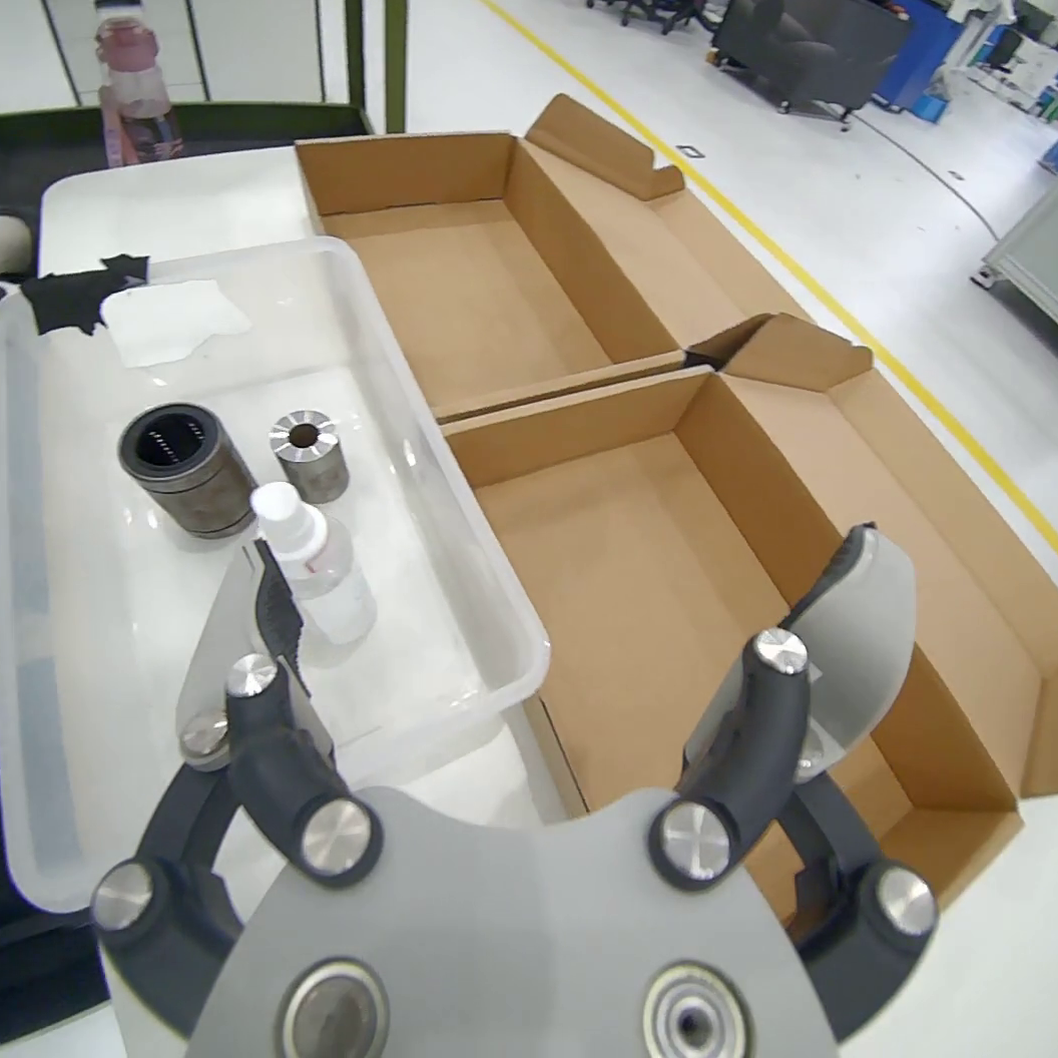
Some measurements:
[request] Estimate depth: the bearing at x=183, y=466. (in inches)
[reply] The depth is 9.6 in.
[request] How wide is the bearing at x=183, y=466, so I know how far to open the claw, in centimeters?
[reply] About 5.1 cm across.
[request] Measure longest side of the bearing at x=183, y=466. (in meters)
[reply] Roughly 0.082 m at its longest.
